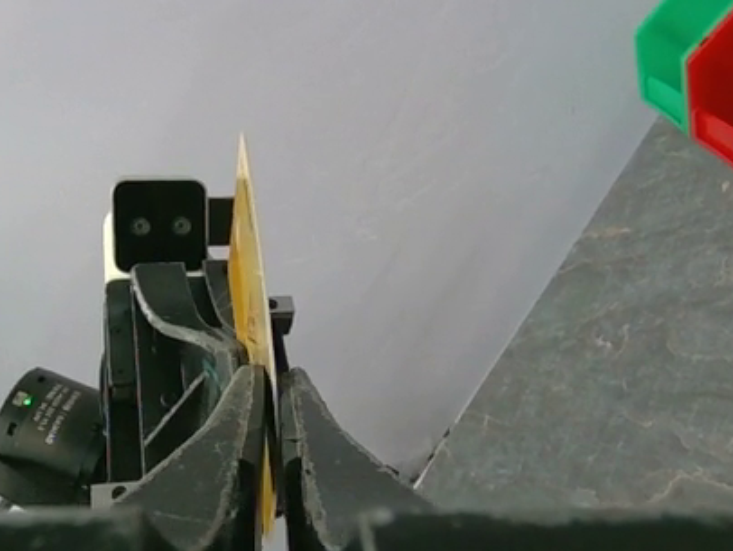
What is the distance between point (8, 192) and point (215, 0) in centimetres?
27.5

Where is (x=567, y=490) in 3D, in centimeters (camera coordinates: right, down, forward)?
(14.6, 15.8, 53.3)

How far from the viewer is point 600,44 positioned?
2.535ft

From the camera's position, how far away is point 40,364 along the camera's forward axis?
695mm

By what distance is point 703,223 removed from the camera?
22.75 inches

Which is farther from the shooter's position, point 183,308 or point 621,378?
point 621,378

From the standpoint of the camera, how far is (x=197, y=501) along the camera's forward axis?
7.9 centimetres

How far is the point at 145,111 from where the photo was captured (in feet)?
2.226

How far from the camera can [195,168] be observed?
699mm

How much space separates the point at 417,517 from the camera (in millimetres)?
35

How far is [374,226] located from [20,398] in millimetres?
480

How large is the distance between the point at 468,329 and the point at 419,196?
6.20 inches

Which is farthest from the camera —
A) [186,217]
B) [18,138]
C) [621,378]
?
[18,138]

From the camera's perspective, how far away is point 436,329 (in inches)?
30.91

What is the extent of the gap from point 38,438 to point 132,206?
0.378 feet

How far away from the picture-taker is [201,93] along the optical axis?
27.09 inches

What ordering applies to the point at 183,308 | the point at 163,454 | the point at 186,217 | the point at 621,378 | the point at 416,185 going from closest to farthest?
the point at 163,454 → the point at 183,308 → the point at 186,217 → the point at 621,378 → the point at 416,185

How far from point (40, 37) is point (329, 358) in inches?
16.98

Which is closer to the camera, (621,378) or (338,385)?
(621,378)

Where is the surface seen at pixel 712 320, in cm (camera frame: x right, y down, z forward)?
(23.4, 3.1, 51.1)

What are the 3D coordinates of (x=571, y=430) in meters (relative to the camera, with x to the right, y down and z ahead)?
(0.158, 0.122, 0.570)

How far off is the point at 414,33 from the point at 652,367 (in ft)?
1.305
